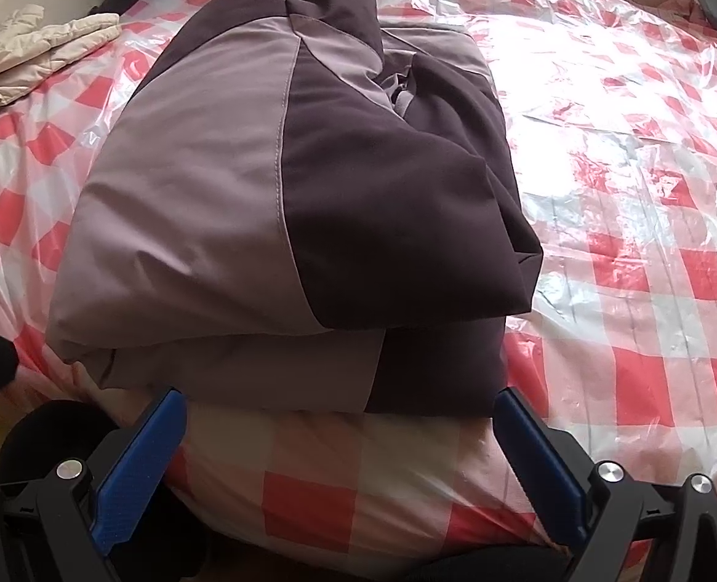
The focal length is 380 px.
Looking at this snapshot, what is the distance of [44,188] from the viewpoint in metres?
0.308

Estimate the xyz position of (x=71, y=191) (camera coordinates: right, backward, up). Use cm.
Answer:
(-31.0, -31.7, 10.8)

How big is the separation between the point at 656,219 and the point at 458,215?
0.977 ft

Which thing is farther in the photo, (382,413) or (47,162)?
(47,162)

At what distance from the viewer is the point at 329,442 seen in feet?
0.675

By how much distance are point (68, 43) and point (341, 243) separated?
623 mm

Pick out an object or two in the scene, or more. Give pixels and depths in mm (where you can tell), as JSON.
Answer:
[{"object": "bed", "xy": [646, 251], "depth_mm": 266}, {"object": "cream quilted garment", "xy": [12, 48]}]

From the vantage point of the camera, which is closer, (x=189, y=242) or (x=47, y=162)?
(x=189, y=242)

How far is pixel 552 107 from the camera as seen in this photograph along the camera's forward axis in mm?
385

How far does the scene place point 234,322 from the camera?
0.153 m

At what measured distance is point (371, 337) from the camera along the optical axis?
183mm

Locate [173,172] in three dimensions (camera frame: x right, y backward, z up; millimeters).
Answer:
(-88, -160, 57)

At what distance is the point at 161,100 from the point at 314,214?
0.453 ft

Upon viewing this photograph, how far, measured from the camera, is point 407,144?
14.5cm

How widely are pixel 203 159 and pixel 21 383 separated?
28.8 centimetres

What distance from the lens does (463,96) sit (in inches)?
8.33

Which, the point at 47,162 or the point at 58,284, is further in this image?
the point at 47,162

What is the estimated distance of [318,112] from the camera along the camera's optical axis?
158mm
